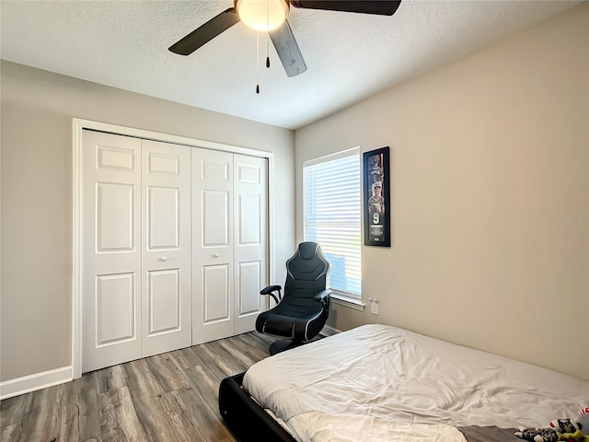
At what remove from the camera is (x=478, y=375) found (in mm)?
1695

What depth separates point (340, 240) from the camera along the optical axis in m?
3.33

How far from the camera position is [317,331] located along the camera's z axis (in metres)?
2.82

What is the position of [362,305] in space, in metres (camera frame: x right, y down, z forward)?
(0.70, 0.88, 3.01)

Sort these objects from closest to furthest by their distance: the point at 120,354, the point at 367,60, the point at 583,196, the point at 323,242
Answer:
the point at 583,196 < the point at 367,60 < the point at 120,354 < the point at 323,242

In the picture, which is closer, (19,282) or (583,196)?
(583,196)

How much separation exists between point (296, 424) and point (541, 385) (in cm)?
136

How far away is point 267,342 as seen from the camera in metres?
3.25

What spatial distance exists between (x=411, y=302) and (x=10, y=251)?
3.32 metres

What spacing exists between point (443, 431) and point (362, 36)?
2283 millimetres

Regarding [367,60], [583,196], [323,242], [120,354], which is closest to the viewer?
[583,196]

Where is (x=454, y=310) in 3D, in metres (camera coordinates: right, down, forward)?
(1.26, 0.71, 2.27)

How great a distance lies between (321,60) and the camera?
2.27 meters

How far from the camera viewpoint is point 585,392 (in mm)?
1489

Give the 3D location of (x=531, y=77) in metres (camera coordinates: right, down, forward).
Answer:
(1.55, -0.93, 1.88)

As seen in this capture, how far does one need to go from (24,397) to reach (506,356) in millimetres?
3591

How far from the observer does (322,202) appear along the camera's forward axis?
11.8 ft

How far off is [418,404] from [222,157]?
2.96 metres

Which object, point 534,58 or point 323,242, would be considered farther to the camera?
point 323,242

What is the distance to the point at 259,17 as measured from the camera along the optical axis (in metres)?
1.49

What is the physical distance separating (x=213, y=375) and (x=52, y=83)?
2.86 meters

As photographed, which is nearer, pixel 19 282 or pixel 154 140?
pixel 19 282

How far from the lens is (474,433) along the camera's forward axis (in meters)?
1.17
